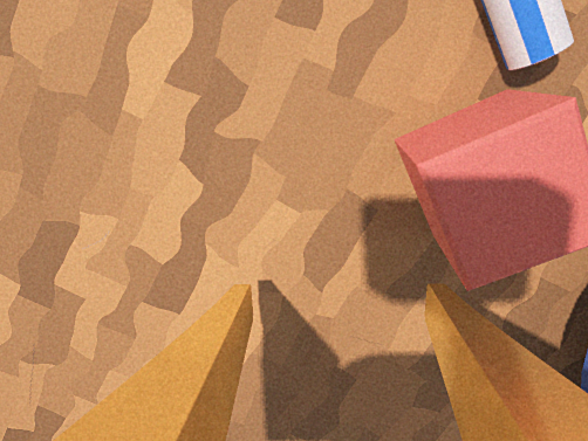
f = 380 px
Give me the direct distance from the point at <286, 440> to the cube at <506, 184>. No need to be exact. Write numbers in words. -> Fifteen centimetres
Give me the direct distance from the point at <186, 149> to the point at <289, 373>. No need to be exact. Write numbers in words. -> Ten centimetres
Give me the direct distance from the point at <582, 325> to the point at <91, 249>. No need to be exact. Write numbers in words. -> Twenty centimetres
Give me the direct distance from the point at <49, 291> to the point at <397, 50>. No need to be exact. Write numbers in words. -> Sixteen centimetres
How far does the cube at <506, 184> lie from the point of view of this shot? No need to be exact. Write numbers in words. -> Nine centimetres
Compare the depth of the point at <289, 373> and the point at <397, 50>. Which is farther? -> The point at <289, 373>
What's the distance to the point at <582, 325> from the camera position? No need to be exact. Write numbers in words. -> Fifteen centimetres
